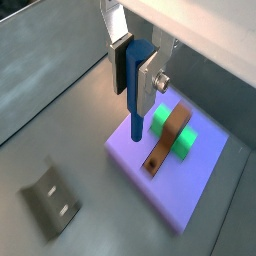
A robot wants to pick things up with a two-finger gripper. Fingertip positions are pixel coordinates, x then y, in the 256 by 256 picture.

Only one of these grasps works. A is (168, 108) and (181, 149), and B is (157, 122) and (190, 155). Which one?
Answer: B

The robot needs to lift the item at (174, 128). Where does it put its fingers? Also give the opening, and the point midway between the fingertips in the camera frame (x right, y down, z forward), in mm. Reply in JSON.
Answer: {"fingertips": [[161, 122], [194, 151]], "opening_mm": 84, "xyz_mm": [116, 14, 348]}

